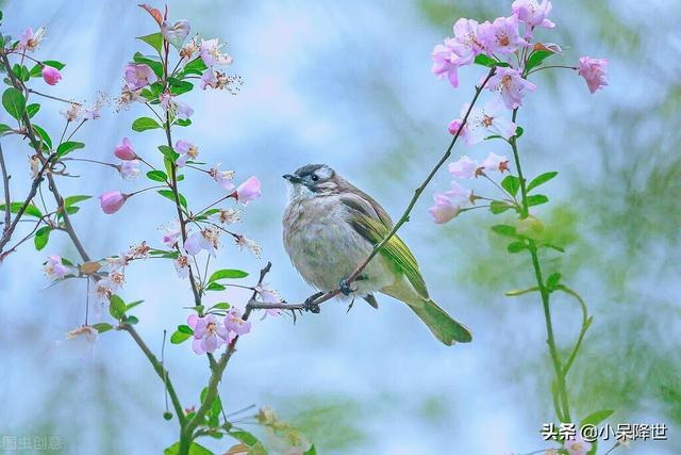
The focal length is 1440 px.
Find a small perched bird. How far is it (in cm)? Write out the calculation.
Position in the image: (349, 241)
Edges: (285, 177), (468, 341)
Size in the image = sqrt((468 - 285)**2 + (341 - 177)**2) = 246 px
True size ~ 16.5 cm
Distance = focal length * true size / size in the image = 1440 * 16.5 / 246 = 96.6 cm
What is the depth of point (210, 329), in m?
0.606
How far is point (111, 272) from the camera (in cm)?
61.1
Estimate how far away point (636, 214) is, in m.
0.838
